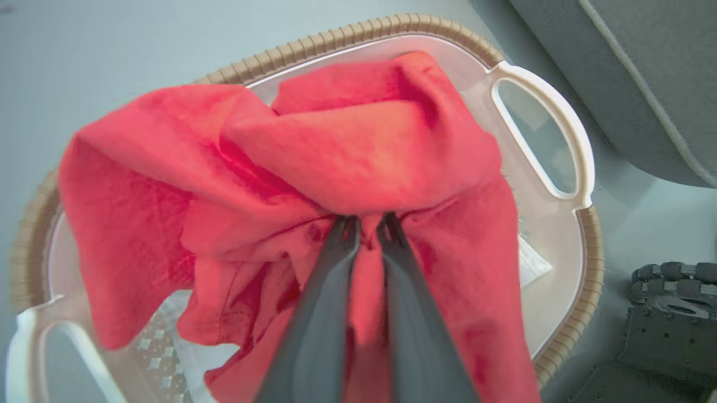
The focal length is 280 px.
Camera distance of pixel [544, 197]?
20.5 centimetres
Tell me how far into the scene pixel [75, 22] sits, measured from the camera.
26.2 centimetres
Report the depth value at pixel [602, 197].
39.8 centimetres
depth of pixel [455, 38]
18.8 centimetres
Need depth of pixel [556, 100] from the camera.
17.1 centimetres
Pixel [544, 197] is how far from pixel [324, 41]?
19.1 centimetres
I need the actual distance from pixel [209, 53] to pixel [75, 22], not the on-screen one.
13.7 centimetres
